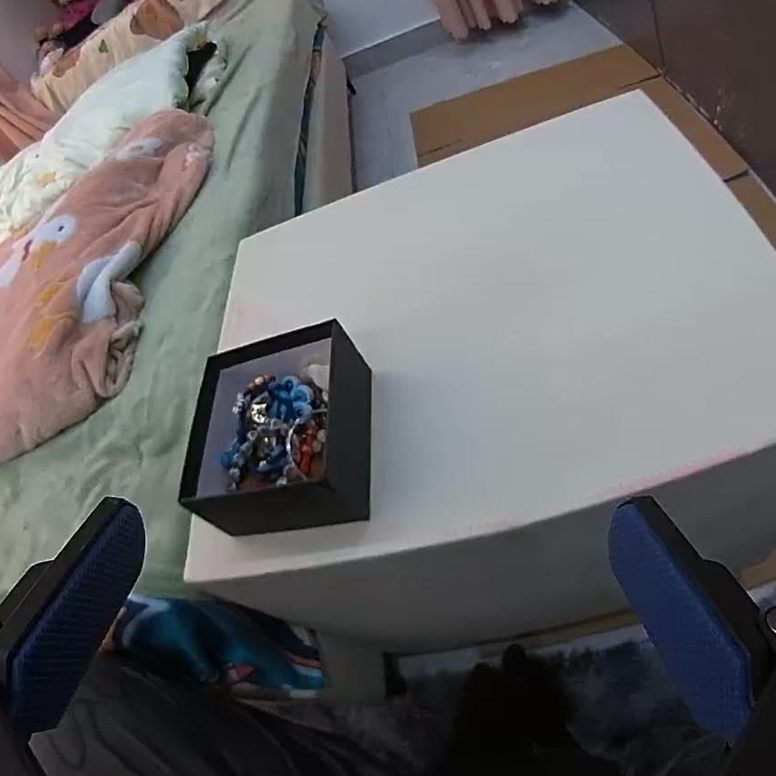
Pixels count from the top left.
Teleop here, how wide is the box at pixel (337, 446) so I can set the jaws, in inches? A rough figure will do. 5 in
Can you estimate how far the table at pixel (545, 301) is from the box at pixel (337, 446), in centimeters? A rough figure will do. 17 cm
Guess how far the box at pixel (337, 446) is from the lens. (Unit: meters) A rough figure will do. 0.30 m
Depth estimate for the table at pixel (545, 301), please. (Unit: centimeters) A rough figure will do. 35 cm
